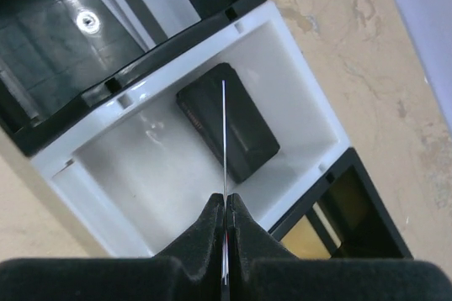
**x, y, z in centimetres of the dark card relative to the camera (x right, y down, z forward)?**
1.7, -2.2, 28.3

